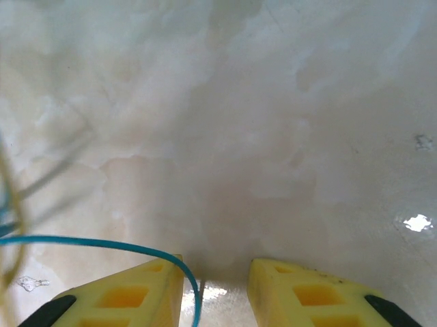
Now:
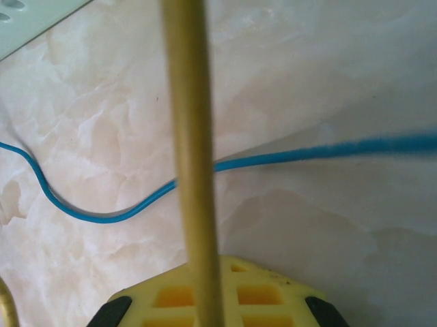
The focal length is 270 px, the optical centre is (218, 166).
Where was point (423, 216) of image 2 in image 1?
[121, 146]
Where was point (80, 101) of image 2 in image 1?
out of view
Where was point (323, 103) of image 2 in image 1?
[40, 80]
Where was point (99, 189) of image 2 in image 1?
out of view
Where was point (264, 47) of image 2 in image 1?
out of view
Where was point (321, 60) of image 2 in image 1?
[27, 45]
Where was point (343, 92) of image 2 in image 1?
[49, 69]
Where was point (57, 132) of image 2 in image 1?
out of view
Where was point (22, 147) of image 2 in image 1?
out of view
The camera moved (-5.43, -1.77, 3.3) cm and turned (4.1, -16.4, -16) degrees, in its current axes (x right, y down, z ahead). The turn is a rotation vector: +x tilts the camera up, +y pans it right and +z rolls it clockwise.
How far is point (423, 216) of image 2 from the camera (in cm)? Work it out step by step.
Same point in image 1: (121, 146)
Lens distortion: small
With the camera's turn undone = (121, 146) rotated by (-4.1, 16.4, 16) degrees = (207, 152)
Shift in x = 207 - 423 = -216 px
Pixels from centre = 207 - 218 = -11 px
Depth = (focal length · move right - pixels from centre · move ahead) / shift = (270 · (-5.43) - (-11) · 3.3) / (-216) = (-1466.1 - (-36.3)) / (-216) = -1429.8 / (-216) = 6.6 cm
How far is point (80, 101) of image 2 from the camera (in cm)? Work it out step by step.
Same point in image 1: out of view, so can't triangulate
Depth ≈ 13.5 cm
